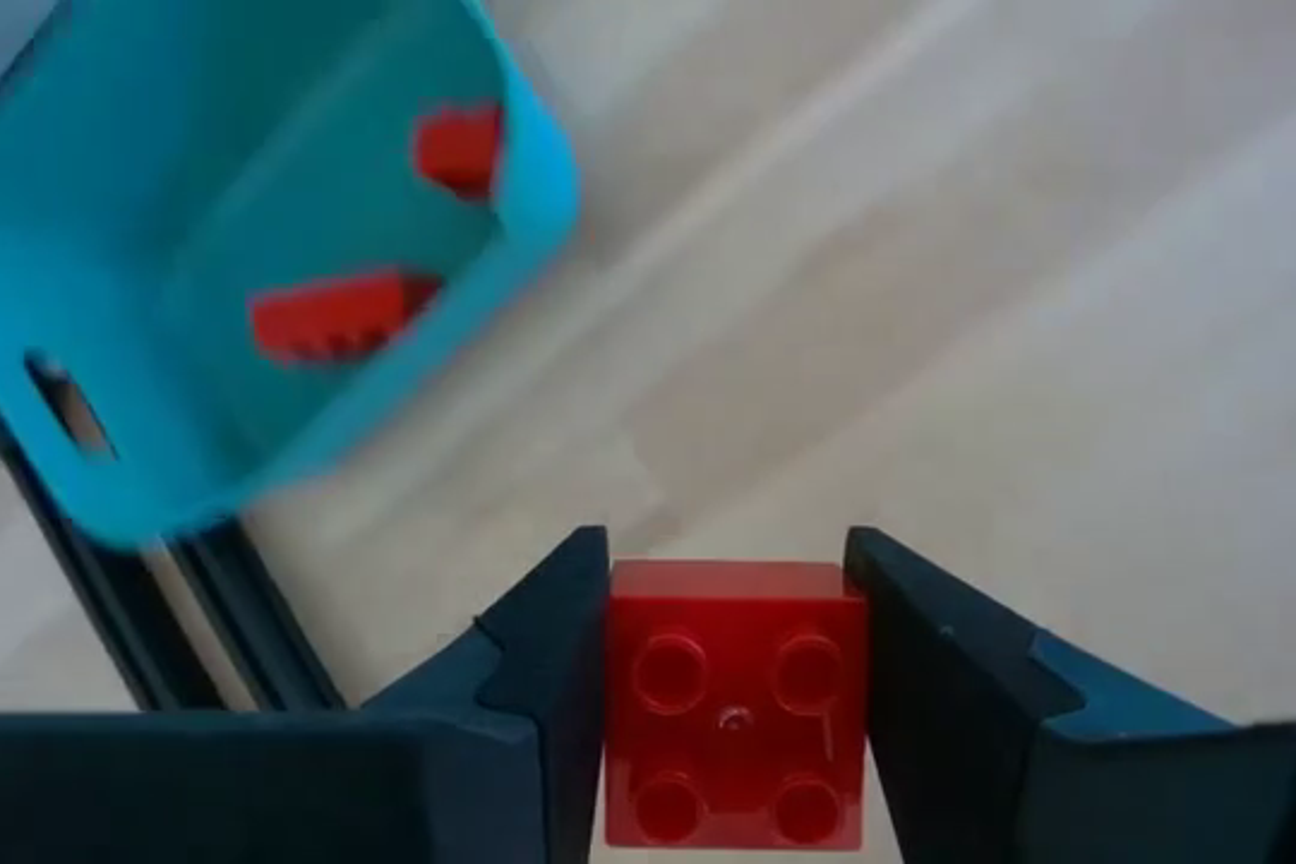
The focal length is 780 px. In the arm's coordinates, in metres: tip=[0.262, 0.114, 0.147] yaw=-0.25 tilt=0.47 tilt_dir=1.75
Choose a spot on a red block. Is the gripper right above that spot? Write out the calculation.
Red block: pixel (733, 706)
Spot straight below the gripper: (726, 575)
Offset right in the picture ≈ 0.003 m
Offset up in the picture ≈ -0.013 m
Picture right, in the arm's axes = (cos(yaw), sin(yaw)) = (cos(-0.25), sin(-0.25)) = (0.969, -0.247)
Picture up, in the arm's axes = (-sin(yaw), cos(yaw)) = (0.247, 0.969)
Move = offset right · picture right + offset up · picture up = 0.003 · (0.969, -0.247) + (-0.013) · (0.247, 0.969) = (0.000, -0.013) m
Target = tip + move = (0.262, 0.114) + (0.000, -0.013) = (0.262, 0.101) m
Length of the move = √(0.000² + (-0.013)²) = 0.013 m
Lined up (within 0.02 m)? 0.013 < 0.02, so yes
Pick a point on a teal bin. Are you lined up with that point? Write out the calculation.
Teal bin: pixel (243, 267)
Spot straight below the gripper: (726, 575)
Offset right in the picture ≈ -0.225 m
Offset up in the picture ≈ 0.110 m
Picture right, in the arm's axes = (cos(yaw), sin(yaw)) = (cos(-0.25), sin(-0.25)) = (0.969, -0.247)
Picture up, in the arm's axes = (-sin(yaw), cos(yaw)) = (0.247, 0.969)
Move = offset right · picture right + offset up · picture up = -0.225 · (0.969, -0.247) + 0.110 · (0.247, 0.969) = (-0.191, 0.162) m
Target = tip + move = (0.262, 0.114) + (-0.191, 0.162) = (0.071, 0.276) m
Length of the move = √((-0.191)² + 0.162²) = 0.250 m
Lined up (within 0.02 m)? 0.250 ≥ 0.02, so no
